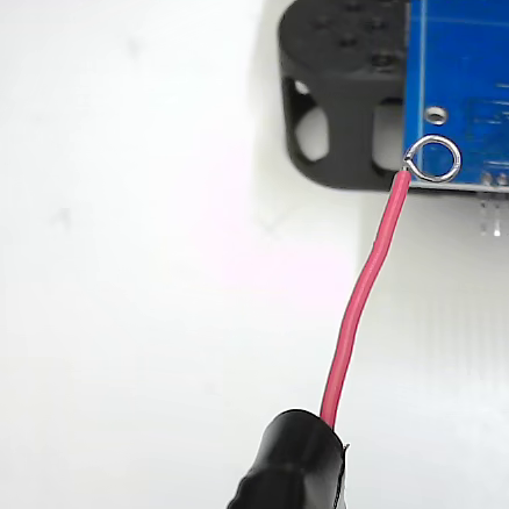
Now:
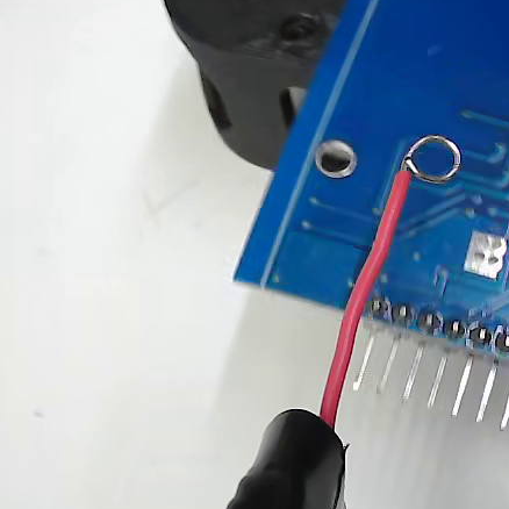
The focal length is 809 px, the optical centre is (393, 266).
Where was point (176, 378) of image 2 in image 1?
[317, 326]
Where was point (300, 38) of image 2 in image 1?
[385, 65]
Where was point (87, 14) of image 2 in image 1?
[169, 111]
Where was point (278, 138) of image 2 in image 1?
[362, 150]
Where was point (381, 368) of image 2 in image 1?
[460, 289]
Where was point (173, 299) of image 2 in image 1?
[301, 277]
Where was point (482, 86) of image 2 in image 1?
[501, 71]
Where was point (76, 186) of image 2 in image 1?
[200, 221]
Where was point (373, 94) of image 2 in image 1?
[443, 83]
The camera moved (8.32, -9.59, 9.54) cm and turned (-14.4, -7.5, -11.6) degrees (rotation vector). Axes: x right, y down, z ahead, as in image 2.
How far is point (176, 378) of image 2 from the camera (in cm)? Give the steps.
In image 1: (317, 326)
Lens distortion: too large to triangulate
Depth ≈ 23.8 cm
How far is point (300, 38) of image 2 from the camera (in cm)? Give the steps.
In image 1: (385, 65)
Lens distortion: too large to triangulate
Depth ≈ 18.8 cm
